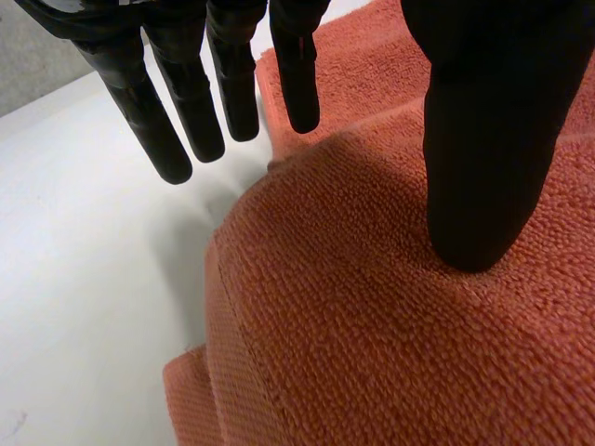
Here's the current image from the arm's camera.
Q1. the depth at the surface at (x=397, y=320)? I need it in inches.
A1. approx. 4.8 in

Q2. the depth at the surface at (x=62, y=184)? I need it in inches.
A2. approx. 15.9 in

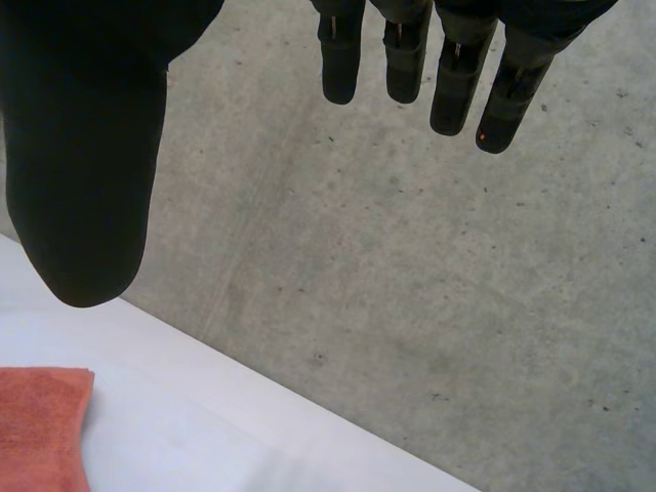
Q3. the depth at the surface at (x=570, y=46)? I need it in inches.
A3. approx. 23.9 in

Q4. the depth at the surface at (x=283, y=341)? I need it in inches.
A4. approx. 28.0 in

